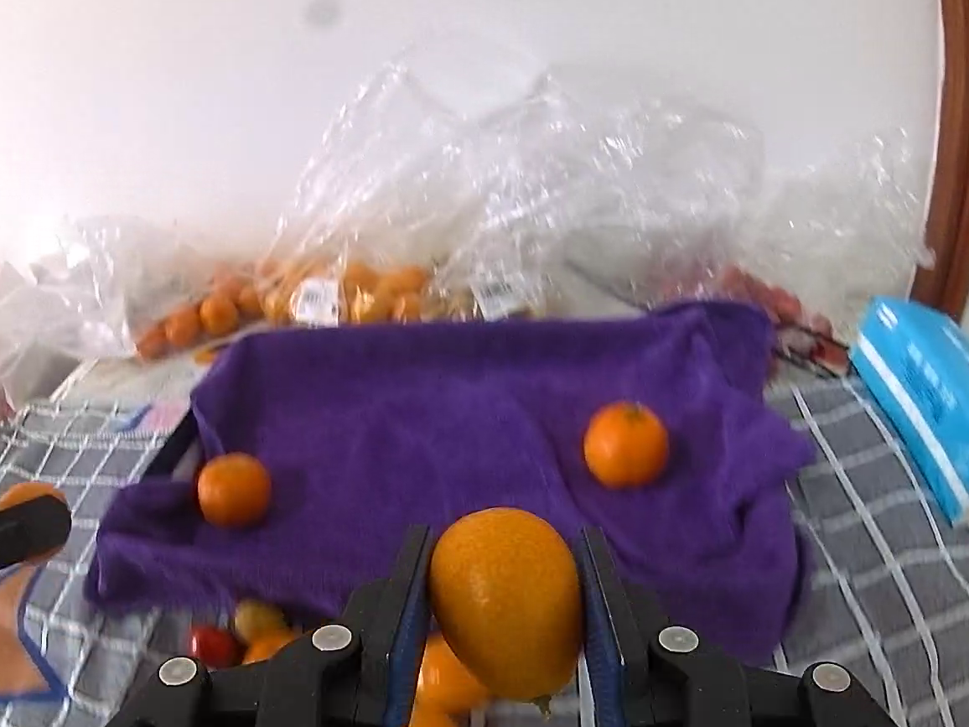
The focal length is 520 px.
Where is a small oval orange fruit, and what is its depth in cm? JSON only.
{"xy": [623, 438], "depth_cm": 24.5}
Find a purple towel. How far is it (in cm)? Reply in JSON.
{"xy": [376, 431], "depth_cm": 30.7}
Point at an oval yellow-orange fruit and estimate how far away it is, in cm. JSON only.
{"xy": [506, 605], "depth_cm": 9.3}
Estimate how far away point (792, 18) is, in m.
0.32
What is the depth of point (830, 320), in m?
0.36
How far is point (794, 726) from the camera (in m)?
0.06
